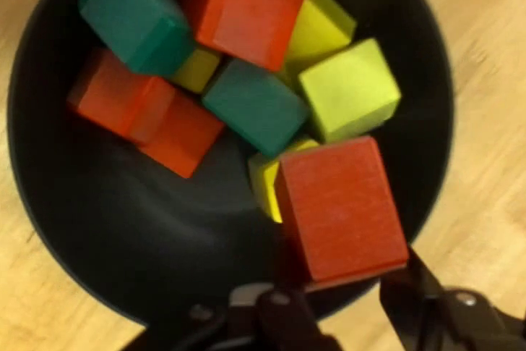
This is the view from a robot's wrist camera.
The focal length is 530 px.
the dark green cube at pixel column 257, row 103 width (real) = 0.028 meters
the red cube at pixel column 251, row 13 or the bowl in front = the red cube
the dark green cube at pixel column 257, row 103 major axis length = 0.040 meters
